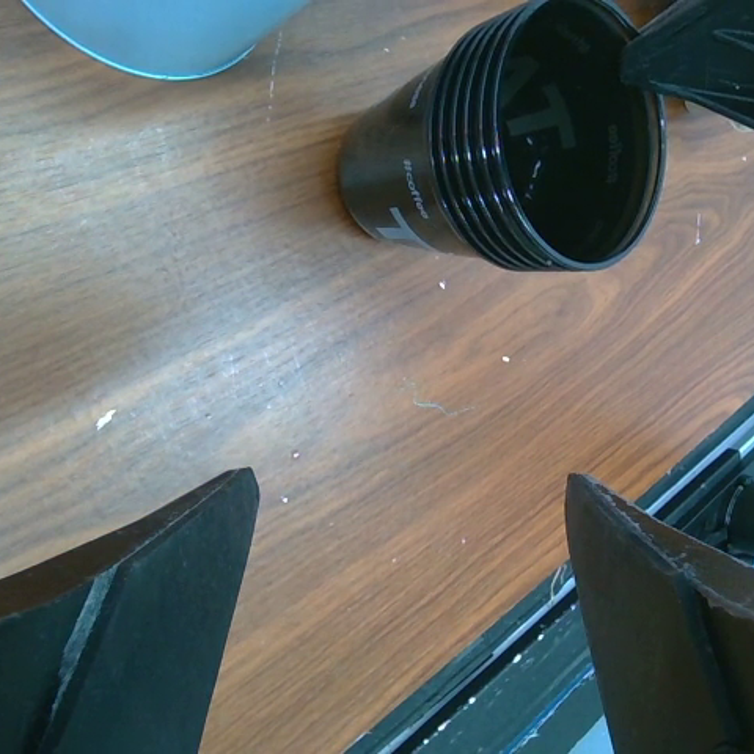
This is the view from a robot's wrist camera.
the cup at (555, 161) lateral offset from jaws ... 56 millimetres right.
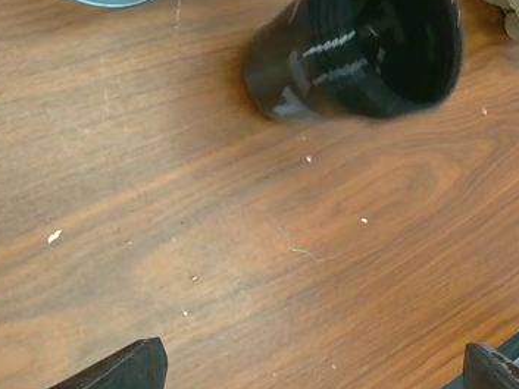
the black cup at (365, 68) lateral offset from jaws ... 20 millimetres right.
